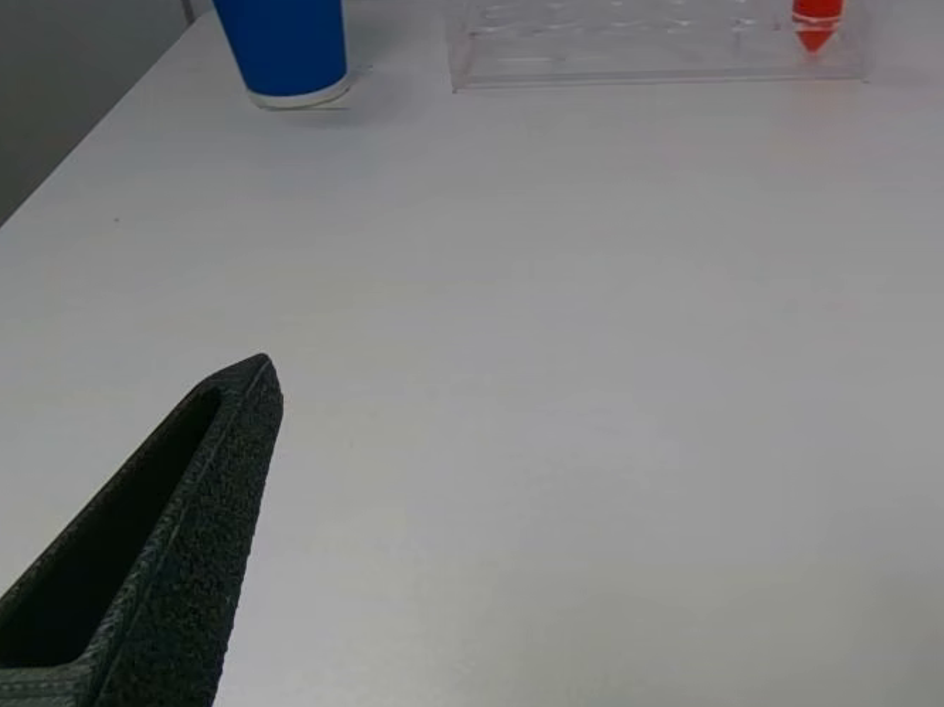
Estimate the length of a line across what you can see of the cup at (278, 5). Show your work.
Real size ≈ 6.7 cm
Opposite edges: (216, 10), (341, 0)
Size in the image = sqrt((341 - 216)^2 + (10 - 0)^2) = 125 px
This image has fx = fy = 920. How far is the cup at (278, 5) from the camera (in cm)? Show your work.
Depth = focal length * real size / size in the image = 920 * 6.7 / 125 = 49.3 cm
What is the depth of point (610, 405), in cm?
32.4
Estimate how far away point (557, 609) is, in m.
0.260
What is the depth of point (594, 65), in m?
0.548
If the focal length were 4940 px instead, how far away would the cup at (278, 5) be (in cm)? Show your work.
Depth = focal length * real size / size in the image = 4940 * 6.7 / 125 = 264.8 cm
